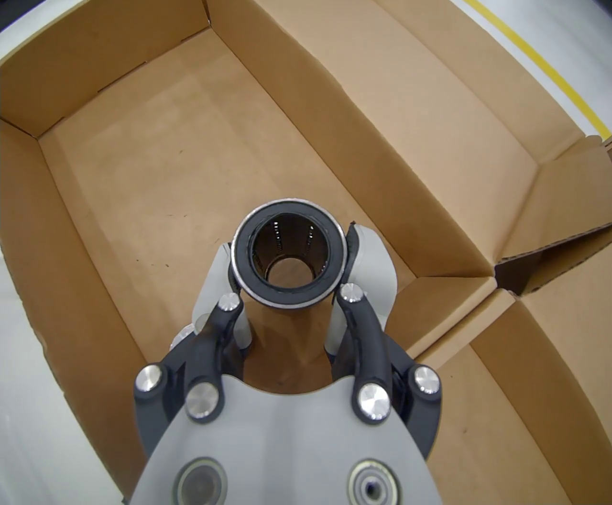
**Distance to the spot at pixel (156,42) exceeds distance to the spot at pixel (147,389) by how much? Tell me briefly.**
Just about 13.4 centimetres.

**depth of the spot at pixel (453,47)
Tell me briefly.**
The camera is 22.3 centimetres from the spot at pixel (453,47).

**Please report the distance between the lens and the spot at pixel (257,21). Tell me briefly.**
I'd say 15.0 centimetres.

